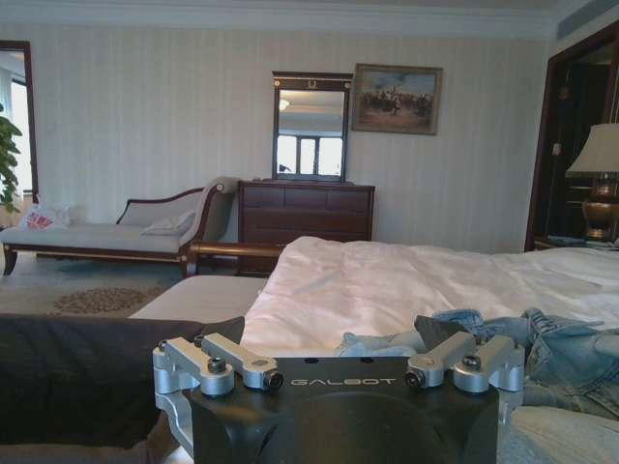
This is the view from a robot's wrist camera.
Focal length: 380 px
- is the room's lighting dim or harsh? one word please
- dim
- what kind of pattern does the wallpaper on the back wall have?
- it has faint vertical stripes in pale, creamy tones.
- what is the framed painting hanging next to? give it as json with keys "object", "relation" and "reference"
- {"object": "framed painting", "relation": "next to", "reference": "mirror"}
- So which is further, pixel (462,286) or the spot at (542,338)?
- pixel (462,286)
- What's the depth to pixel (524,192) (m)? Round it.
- 3.7 m
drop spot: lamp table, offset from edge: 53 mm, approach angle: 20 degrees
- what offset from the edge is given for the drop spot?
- 53 mm from the edge
